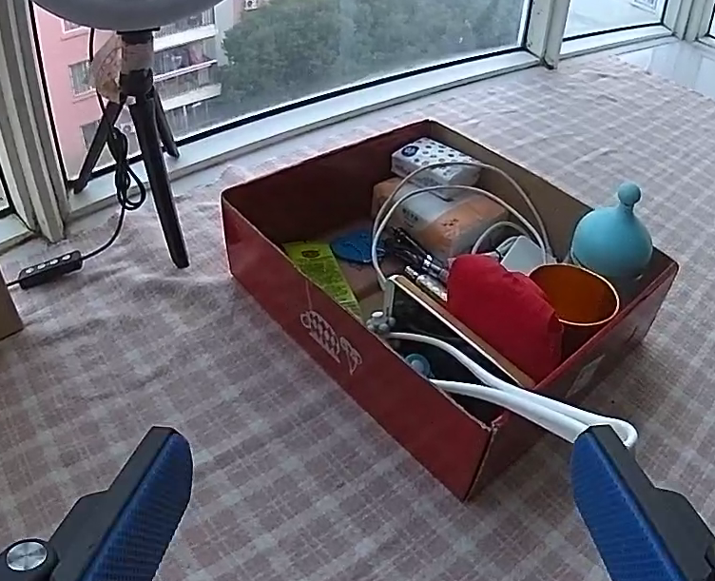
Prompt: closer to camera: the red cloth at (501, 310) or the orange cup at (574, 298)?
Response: The red cloth.

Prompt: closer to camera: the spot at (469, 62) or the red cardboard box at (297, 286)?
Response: The red cardboard box at (297, 286).

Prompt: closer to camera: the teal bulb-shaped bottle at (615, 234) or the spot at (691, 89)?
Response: The teal bulb-shaped bottle at (615, 234).

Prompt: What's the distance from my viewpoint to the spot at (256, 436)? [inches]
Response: Roughly 16.0 in.

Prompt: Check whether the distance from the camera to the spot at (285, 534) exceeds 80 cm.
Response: No.

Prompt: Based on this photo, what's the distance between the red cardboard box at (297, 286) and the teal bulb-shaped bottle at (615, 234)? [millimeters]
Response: Roughly 241 mm.

